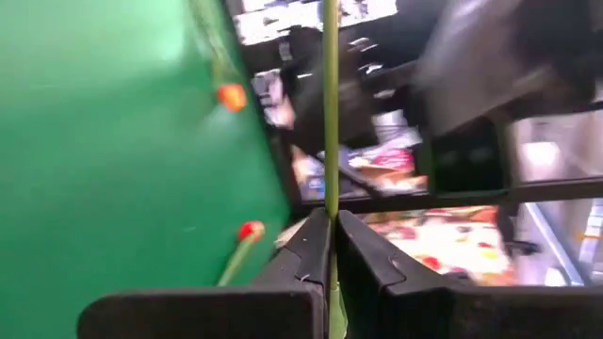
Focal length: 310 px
foreground pick, the spot at pixel (119, 106) vs the spot at pixel (79, 137): spot at pixel (79, 137)
depth to the spot at pixel (35, 155) (centimeters): 24.9
larger camera distance the spot at pixel (266, 198) or the spot at pixel (46, 187): spot at pixel (266, 198)
Euclidean the spot at pixel (35, 155)–the spot at pixel (280, 86) (centimeters): 44.5
